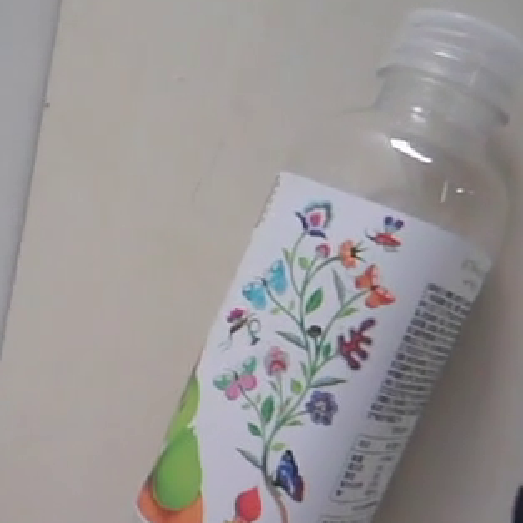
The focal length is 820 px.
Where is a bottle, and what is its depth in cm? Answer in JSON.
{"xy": [380, 229], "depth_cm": 21.1}
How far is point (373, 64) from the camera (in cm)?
28.6
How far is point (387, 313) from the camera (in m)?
0.212
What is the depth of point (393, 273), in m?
0.210
